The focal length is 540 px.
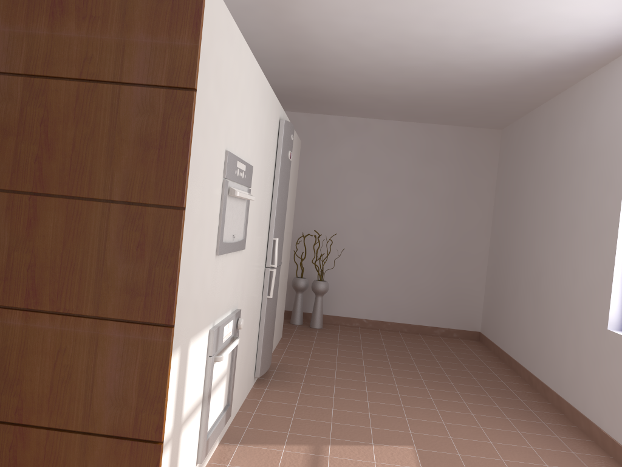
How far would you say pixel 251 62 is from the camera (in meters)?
2.66

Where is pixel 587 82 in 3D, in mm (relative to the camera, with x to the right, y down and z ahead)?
(2088, -1142, 4075)

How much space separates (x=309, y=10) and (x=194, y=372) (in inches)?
90.9

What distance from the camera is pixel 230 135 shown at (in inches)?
93.5

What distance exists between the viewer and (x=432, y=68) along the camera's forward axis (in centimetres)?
425

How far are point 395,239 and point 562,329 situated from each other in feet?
8.62

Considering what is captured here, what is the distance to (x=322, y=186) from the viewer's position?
21.3ft

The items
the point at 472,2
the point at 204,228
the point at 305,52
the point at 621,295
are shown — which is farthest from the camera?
the point at 305,52

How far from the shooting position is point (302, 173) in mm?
6510

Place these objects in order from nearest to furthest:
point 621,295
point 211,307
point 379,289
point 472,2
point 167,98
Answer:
point 167,98 < point 211,307 < point 472,2 < point 621,295 < point 379,289

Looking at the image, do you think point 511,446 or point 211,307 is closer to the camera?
point 211,307

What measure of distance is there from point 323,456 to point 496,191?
14.5ft

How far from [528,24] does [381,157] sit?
3276mm

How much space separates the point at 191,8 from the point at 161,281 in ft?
3.02

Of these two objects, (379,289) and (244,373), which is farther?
(379,289)

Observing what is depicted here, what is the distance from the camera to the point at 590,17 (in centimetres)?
303

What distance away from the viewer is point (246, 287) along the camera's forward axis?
10.4 ft

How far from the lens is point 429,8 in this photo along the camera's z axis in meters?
3.13

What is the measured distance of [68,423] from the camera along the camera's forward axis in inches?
72.9

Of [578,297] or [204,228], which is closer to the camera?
[204,228]

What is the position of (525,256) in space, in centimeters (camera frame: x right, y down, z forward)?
(202, 22, 506)

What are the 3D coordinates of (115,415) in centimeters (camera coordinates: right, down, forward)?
(-67, 62, 184)

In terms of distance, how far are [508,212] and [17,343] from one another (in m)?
5.01
